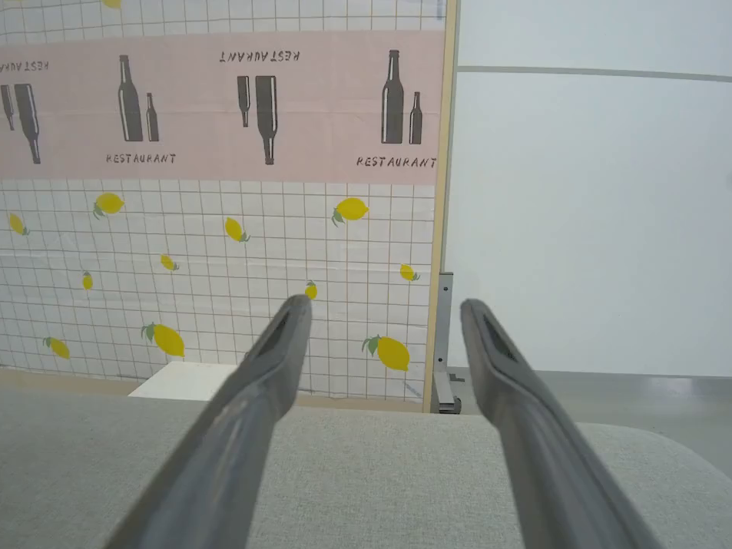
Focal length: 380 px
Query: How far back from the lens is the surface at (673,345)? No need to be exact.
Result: 102 cm
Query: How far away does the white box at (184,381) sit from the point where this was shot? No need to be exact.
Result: 91 cm
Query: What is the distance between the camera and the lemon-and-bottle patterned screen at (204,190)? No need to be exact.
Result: 87 cm
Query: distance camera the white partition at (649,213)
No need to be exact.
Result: 94 cm
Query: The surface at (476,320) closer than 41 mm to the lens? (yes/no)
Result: no
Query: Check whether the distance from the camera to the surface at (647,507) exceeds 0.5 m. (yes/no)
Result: no
